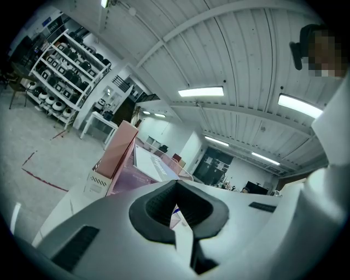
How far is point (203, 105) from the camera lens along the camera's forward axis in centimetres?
244.1

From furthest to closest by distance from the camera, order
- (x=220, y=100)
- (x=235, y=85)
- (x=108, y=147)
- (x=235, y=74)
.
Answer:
(x=220, y=100), (x=235, y=85), (x=235, y=74), (x=108, y=147)

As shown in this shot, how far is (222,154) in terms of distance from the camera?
4219 millimetres

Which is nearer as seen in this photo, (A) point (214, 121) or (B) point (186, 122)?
(A) point (214, 121)

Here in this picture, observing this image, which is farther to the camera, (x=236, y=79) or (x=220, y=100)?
(x=220, y=100)

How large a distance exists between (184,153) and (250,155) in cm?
331.7

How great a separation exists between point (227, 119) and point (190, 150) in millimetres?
2210

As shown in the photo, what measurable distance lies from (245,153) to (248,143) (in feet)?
3.049

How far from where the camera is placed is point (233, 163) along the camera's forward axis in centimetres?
384.7

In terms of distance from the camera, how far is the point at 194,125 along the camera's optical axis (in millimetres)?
3926

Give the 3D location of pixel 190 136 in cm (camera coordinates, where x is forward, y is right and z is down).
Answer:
(377.3, 69.6, -16.0)

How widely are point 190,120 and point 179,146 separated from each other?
1460 mm

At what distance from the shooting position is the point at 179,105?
3106 mm

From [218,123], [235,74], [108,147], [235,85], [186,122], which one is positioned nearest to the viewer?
[108,147]

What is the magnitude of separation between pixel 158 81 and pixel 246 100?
112.28 inches

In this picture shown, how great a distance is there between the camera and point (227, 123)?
260.2 centimetres

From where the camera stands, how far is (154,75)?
239.6 cm

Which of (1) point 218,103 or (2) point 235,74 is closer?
(2) point 235,74

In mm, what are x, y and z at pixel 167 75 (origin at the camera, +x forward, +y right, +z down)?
(2142, -244, -1989)

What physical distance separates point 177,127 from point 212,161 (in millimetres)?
2733

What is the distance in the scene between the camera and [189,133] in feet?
12.669

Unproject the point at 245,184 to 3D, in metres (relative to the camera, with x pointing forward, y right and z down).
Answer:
(3.099, 3.528, 2.224)

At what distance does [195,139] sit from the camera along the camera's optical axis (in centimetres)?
407.7
